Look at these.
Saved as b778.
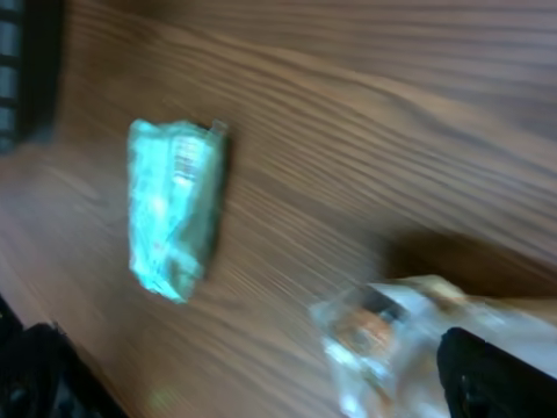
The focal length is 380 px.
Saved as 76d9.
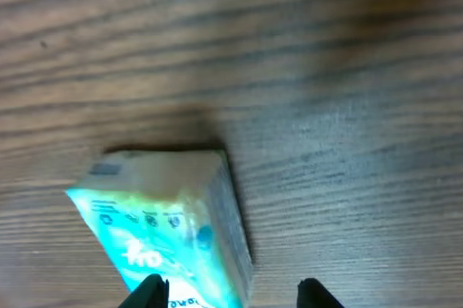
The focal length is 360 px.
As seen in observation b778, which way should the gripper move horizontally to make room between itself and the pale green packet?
right
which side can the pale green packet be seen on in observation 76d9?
left
